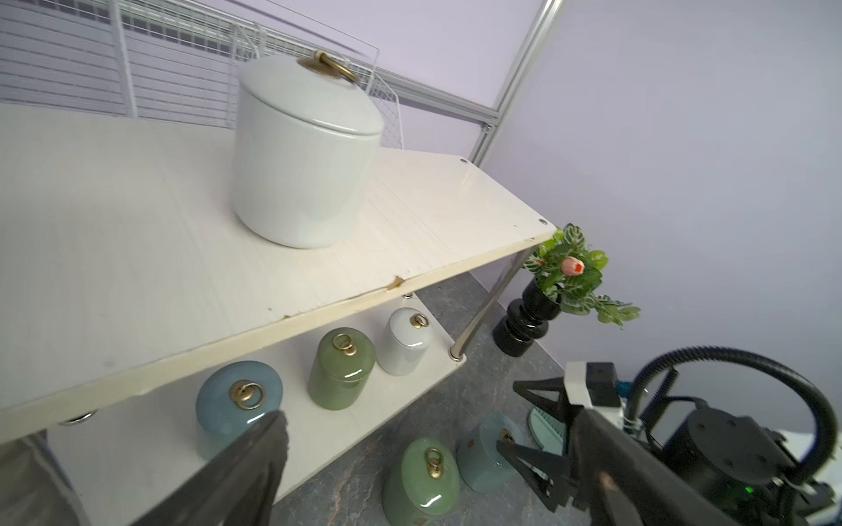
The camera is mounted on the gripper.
### Which half of the picture would contain the pale blue canister seen at (241, 391), left or right, after a flip that keeps the left and right edges where they are?
left

### Moving straight from the camera at a steady speed, which of the pale blue canister seen at (241, 391) or the white canister seen at (308, 119) would be reached later?
the pale blue canister

